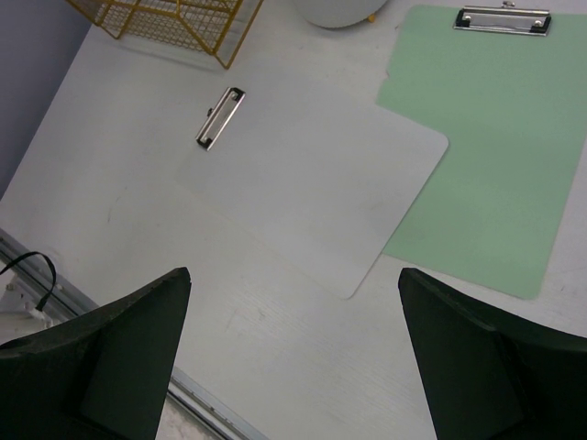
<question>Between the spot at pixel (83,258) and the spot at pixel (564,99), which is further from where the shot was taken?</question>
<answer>the spot at pixel (83,258)</answer>
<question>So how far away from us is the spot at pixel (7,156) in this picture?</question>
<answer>669 mm</answer>
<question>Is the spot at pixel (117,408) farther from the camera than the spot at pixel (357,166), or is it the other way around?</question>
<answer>the spot at pixel (357,166)</answer>
